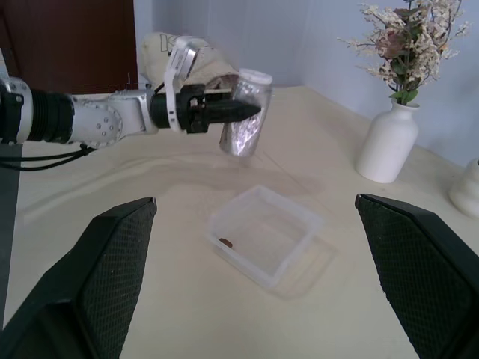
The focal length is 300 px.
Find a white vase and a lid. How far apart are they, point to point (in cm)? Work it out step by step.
White vase: pixel (391, 137), depth ≈ 51.0 cm
Lid: pixel (255, 76), depth ≈ 37.1 cm
Gap in the image plane ≈ 25.3 cm
Depth gap = 51.0 - 37.1 = 13.9 cm
Straight-line distance = √(gap in the image plane² + depth gap²) = √(25.3² + 13.9²) = 28.9 cm
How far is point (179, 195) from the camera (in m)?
0.434
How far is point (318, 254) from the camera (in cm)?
37.6
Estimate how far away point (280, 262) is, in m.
0.351
